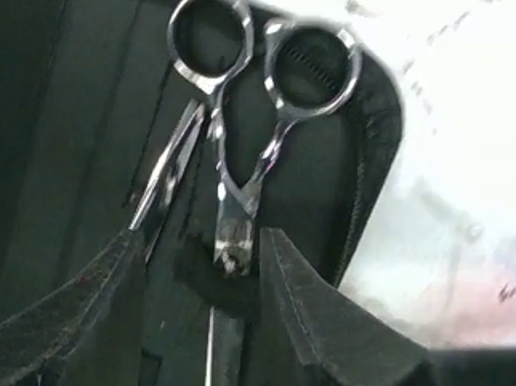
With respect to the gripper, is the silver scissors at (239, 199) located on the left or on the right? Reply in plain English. The silver scissors at (239, 199)? right.
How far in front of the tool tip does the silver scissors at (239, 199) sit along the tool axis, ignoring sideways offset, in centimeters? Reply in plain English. 3.4 centimeters in the pointing direction.
